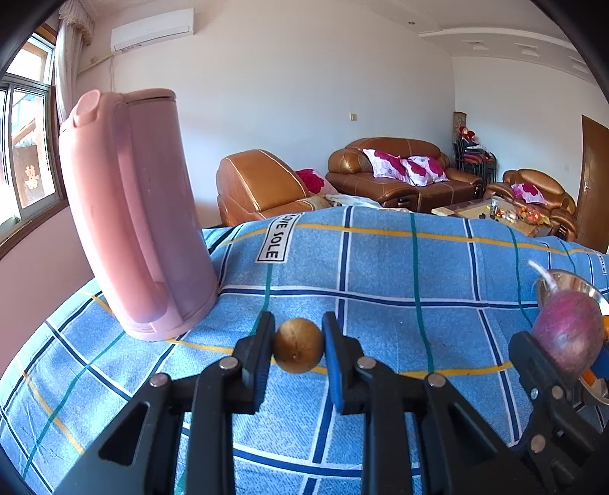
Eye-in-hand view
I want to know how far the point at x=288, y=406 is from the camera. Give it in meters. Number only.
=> 0.14
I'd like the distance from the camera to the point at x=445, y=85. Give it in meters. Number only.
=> 2.55
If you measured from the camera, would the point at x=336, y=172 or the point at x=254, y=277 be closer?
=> point at x=254, y=277
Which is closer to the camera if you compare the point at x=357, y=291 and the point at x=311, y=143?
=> point at x=357, y=291
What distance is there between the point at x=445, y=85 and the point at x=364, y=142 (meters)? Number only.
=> 2.48
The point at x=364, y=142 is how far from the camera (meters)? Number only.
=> 2.32
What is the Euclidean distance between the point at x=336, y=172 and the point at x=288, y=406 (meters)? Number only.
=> 2.49
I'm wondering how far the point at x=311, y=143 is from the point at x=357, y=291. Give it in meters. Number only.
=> 2.42
